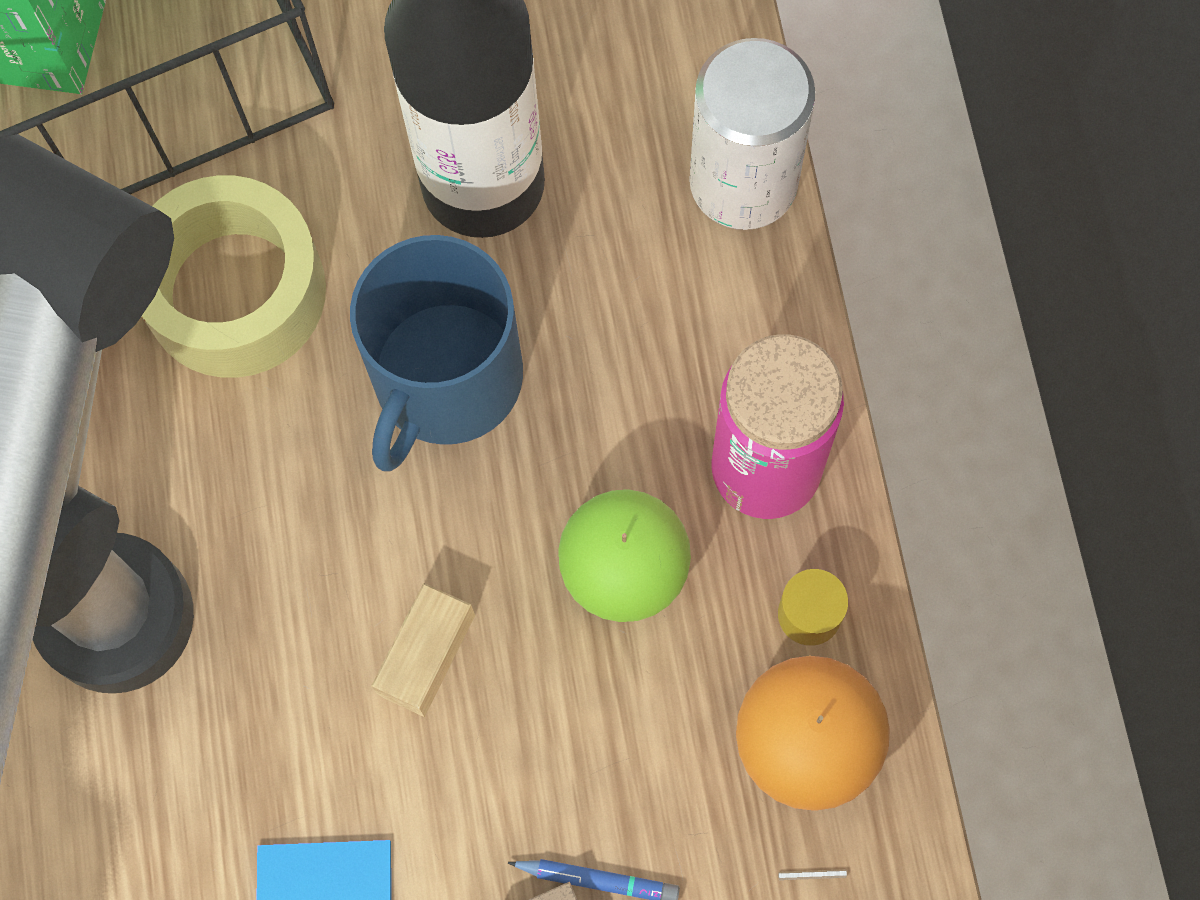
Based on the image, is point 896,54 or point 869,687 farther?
point 896,54

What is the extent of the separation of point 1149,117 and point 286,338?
662 millimetres

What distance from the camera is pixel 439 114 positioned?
102.9 cm

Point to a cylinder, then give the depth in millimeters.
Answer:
(812,607), 1075 millimeters

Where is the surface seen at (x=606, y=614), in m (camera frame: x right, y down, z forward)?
(0.004, 0.090, 1.069)

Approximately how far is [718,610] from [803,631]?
0.059m

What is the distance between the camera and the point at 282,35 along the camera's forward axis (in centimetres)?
122.3

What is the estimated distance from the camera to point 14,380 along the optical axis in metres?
0.788

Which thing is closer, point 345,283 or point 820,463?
point 820,463

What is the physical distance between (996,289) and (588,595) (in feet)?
2.998

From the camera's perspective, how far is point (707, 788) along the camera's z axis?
108.0cm

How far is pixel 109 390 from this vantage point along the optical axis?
1155mm

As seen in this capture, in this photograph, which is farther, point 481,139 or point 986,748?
point 986,748

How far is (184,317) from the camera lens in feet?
3.661

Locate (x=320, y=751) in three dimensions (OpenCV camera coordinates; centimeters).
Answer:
(-15.6, 16.9, 108.9)

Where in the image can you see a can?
(750, 132)

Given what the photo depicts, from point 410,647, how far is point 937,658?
0.796 metres

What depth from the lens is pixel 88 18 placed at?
1204 mm

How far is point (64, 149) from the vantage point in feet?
3.943
